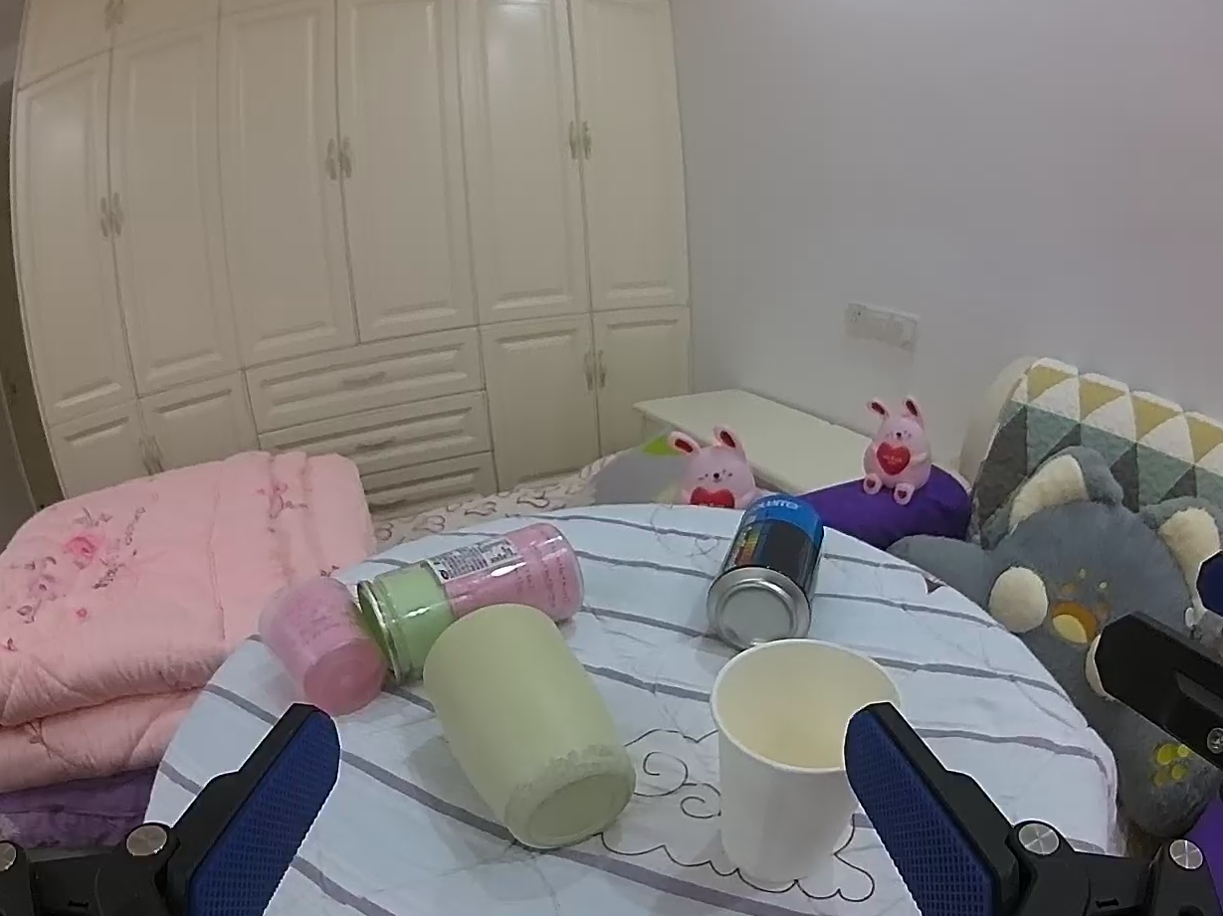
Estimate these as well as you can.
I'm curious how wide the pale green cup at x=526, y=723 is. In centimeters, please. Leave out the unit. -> 7.0
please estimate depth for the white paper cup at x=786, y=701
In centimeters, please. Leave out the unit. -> 23.5
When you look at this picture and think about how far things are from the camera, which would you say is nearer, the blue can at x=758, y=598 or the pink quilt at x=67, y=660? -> blue can
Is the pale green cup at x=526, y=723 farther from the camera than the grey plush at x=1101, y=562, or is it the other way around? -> grey plush
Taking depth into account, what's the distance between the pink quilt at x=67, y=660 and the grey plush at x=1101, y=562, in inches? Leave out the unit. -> 54.5
